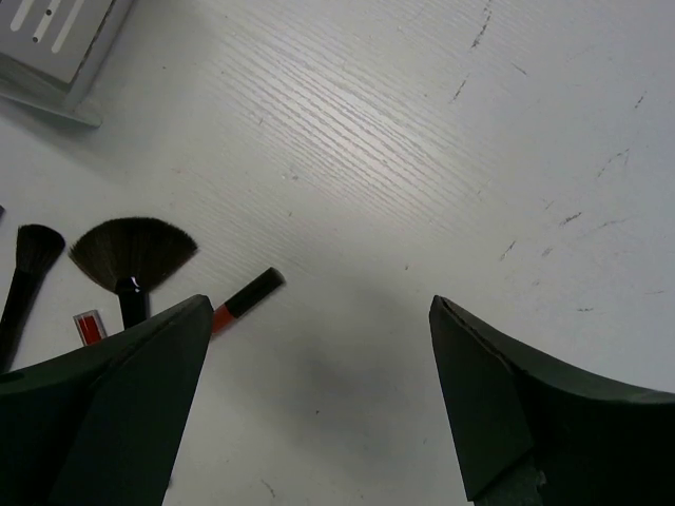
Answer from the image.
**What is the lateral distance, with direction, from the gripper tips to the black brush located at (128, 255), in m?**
0.129 left

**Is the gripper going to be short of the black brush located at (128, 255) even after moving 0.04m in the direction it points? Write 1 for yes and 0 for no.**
1

